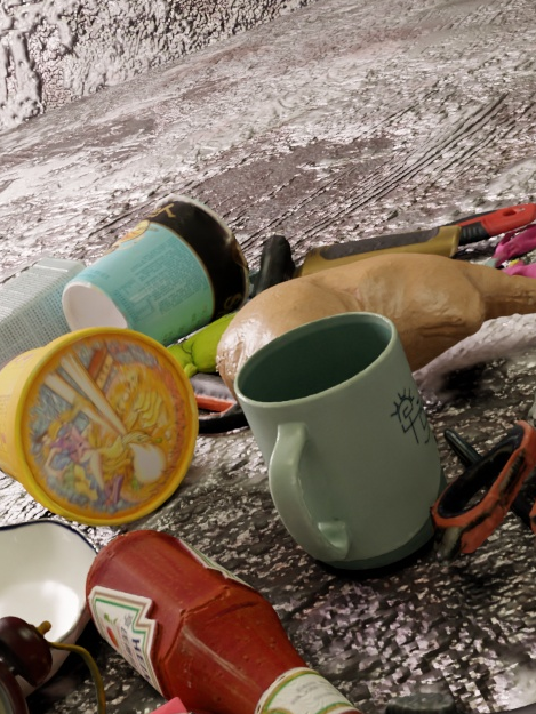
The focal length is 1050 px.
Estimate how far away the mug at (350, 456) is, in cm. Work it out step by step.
Edge pixels: (304, 324), (389, 565)
True size: about 12.3 cm
Size in pixels = sqrt((389 - 304)^2 + (565 - 324)^2) = 256 px
Distance from the camera = focal length * true size / size in pixels = 1050 * 12.3 / 256 = 50.4 cm
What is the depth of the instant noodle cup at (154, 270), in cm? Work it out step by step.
Edge pixels: (72, 329), (212, 210)
True size: about 14.5 cm
Size in pixels = sqrt((212 - 72)^2 + (329 - 210)^2) = 184 px
Distance from the camera = focal length * true size / size in pixels = 1050 * 14.5 / 184 = 82.7 cm
